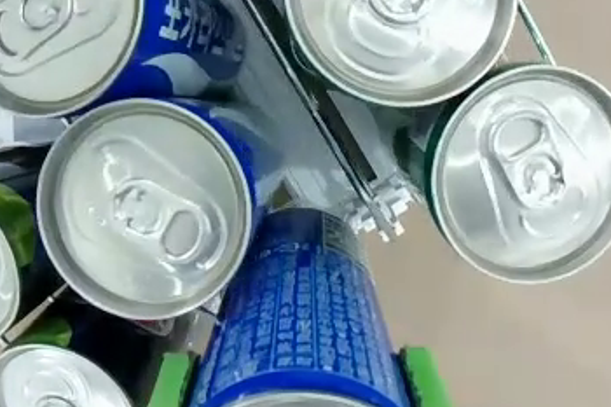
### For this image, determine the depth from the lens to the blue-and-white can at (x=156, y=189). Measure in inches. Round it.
6 inches.

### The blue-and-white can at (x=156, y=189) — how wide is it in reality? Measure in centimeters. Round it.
5 centimeters.

